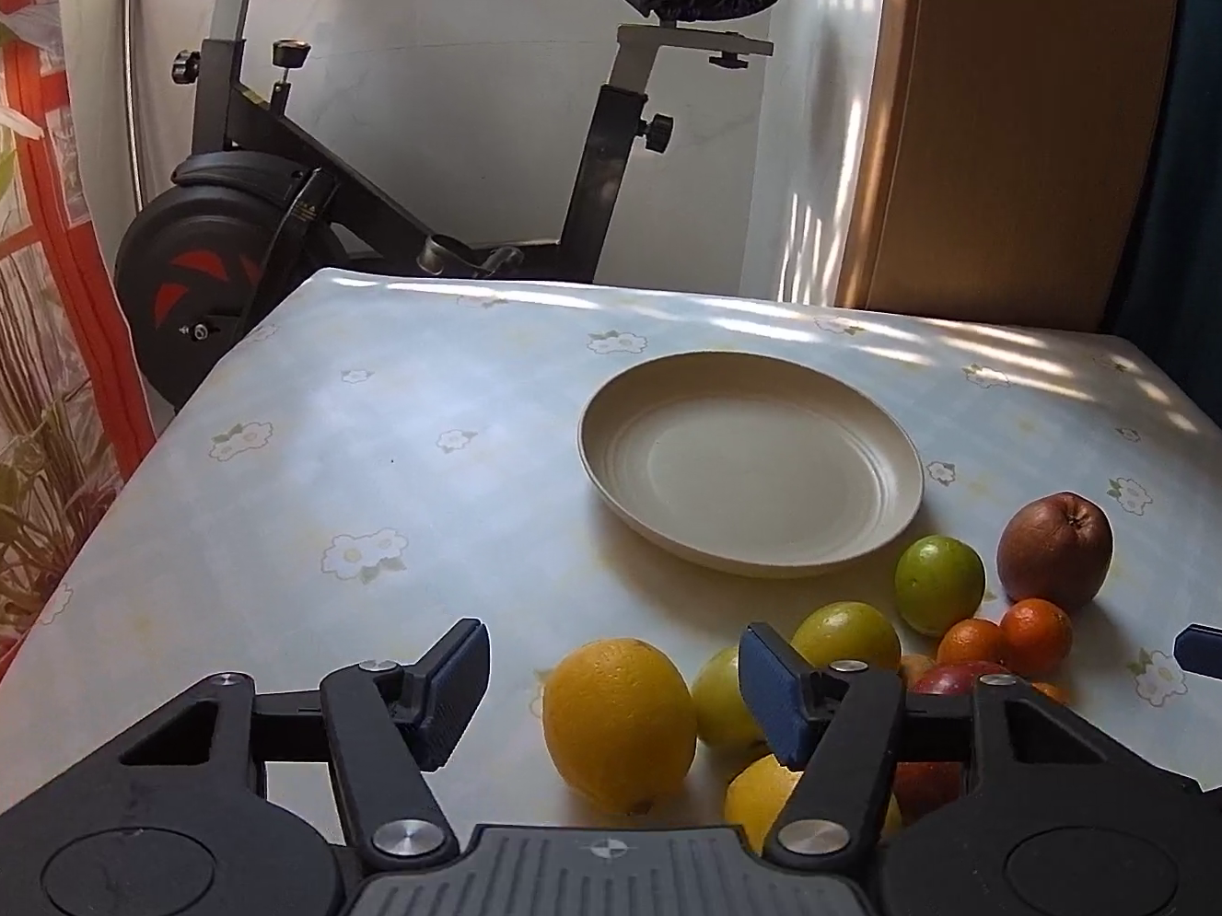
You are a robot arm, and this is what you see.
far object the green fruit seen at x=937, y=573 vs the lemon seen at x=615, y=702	green fruit
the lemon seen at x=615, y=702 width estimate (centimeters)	5
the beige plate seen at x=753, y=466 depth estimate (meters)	0.40
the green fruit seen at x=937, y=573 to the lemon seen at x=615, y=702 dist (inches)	7
